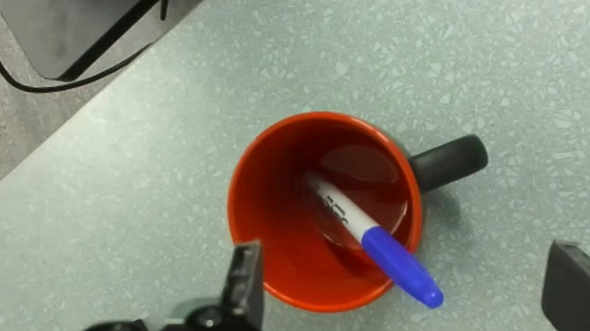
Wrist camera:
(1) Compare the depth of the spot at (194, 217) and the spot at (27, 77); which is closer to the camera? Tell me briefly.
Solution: The spot at (194, 217) is closest.
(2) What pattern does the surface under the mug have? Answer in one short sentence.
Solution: It is speckled with small, light, irregular flecks.
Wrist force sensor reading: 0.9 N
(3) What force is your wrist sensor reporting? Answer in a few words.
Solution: 0.9 N
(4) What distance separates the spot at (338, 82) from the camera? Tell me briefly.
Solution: Roughly 31.5 centimetres from the viewpoint.
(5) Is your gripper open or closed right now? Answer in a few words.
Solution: It is open.
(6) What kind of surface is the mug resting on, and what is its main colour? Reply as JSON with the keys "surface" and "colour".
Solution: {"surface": "tabletop or countertop", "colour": "pale grey-green"}
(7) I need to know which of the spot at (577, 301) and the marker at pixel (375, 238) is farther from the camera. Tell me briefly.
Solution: Looks like the marker at pixel (375, 238).
